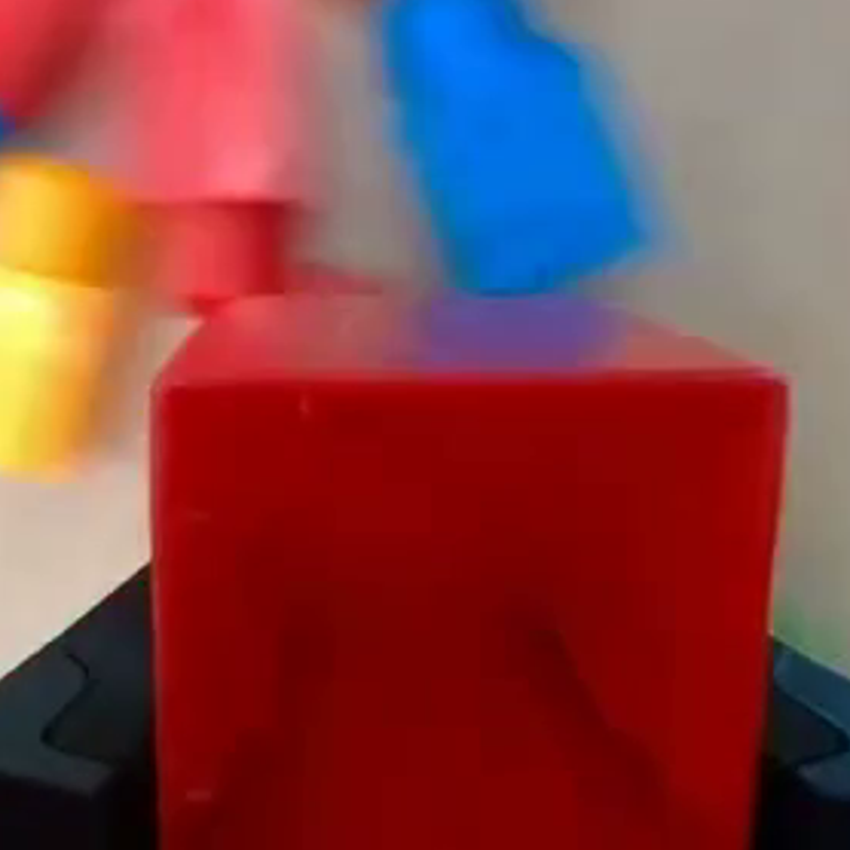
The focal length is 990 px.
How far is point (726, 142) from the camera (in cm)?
19.3
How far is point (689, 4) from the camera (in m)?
0.19
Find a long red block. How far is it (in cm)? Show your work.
Location: (212, 35)
Edges: (126, 147), (306, 142)
Apparent size = sqrt((306 - 126)^2 + (147 - 142)^2) = 180 px
Real size: about 3.1 cm
Distance from the camera = focal length * real size / apparent size = 990 * 3.1 / 180 = 17.1 cm
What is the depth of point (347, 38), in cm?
19.7
